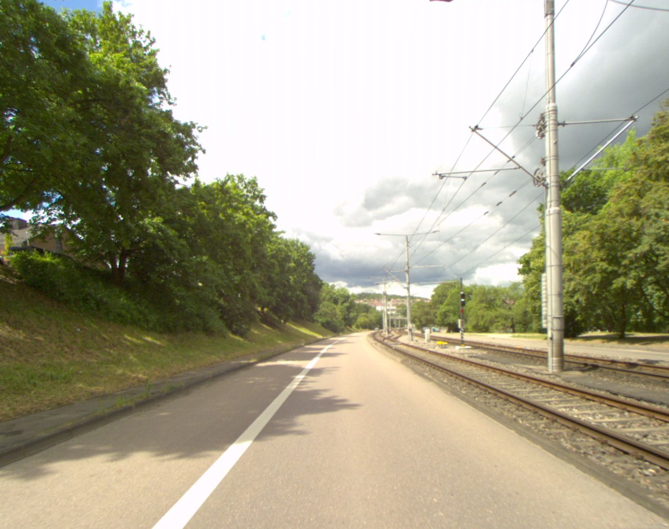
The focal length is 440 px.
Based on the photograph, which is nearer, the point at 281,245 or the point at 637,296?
the point at 637,296

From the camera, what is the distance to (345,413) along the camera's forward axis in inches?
324

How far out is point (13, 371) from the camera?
10.0m

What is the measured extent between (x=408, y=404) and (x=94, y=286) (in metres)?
17.2

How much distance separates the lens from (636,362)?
577 inches

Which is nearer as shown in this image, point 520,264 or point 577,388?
point 577,388

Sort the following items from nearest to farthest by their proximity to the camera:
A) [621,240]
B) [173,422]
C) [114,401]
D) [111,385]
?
[173,422] < [114,401] < [111,385] < [621,240]

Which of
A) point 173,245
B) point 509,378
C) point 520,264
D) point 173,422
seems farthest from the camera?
point 520,264

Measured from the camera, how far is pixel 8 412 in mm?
7790

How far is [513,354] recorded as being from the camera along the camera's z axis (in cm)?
2020

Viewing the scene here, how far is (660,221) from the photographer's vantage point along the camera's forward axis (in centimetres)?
1946

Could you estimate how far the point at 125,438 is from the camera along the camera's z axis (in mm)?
6849

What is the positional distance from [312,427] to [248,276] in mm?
27899

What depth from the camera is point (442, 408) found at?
27.9 ft

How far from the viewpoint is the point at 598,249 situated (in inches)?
1021

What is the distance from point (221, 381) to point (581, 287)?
79.8ft

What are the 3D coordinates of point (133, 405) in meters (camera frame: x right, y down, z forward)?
(-4.19, 2.94, 8.76)

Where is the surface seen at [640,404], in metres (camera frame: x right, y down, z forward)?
(5.69, 2.59, 7.79)

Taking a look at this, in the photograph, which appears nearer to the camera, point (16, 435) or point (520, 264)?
point (16, 435)

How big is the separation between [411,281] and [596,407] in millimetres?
36197

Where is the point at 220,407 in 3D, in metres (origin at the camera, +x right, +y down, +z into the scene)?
(-2.56, 3.19, 9.40)

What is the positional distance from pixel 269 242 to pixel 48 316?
3860 centimetres

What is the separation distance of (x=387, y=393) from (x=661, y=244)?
16829 millimetres
